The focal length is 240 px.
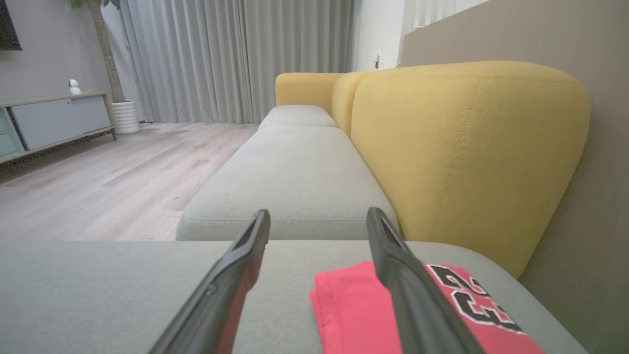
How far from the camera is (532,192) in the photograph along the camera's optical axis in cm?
48.4

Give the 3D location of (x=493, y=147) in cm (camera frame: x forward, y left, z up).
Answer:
(44.8, -33.6, 9.2)

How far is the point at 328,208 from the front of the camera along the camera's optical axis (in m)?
0.59

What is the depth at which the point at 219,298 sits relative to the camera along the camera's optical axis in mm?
64

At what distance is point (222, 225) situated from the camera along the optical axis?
559 millimetres

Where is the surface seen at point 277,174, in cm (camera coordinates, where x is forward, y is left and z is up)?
(71.9, 11.0, 6.7)

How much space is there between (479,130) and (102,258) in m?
0.68

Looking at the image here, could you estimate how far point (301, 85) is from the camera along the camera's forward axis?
8.516 ft

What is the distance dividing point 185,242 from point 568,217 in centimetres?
79.6

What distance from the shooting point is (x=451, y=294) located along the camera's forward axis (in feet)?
0.82

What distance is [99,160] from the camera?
77.64 inches

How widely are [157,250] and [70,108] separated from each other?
2.57 metres

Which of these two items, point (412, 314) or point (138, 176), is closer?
point (412, 314)

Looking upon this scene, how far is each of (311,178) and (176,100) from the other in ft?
11.74

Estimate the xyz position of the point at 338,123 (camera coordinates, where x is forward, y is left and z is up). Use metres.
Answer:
(1.812, -0.179, 0.548)

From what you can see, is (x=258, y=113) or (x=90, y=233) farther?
(x=258, y=113)

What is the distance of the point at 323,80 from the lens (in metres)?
2.53

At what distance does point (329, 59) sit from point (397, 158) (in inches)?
120.82

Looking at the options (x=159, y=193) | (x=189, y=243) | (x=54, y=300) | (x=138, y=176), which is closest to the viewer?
(x=54, y=300)

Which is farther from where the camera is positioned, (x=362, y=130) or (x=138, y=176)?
(x=138, y=176)

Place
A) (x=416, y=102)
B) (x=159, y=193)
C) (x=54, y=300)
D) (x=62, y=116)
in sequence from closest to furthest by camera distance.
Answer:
(x=54, y=300) < (x=416, y=102) < (x=159, y=193) < (x=62, y=116)

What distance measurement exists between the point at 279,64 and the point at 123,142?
82.43 inches

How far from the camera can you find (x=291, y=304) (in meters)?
0.30
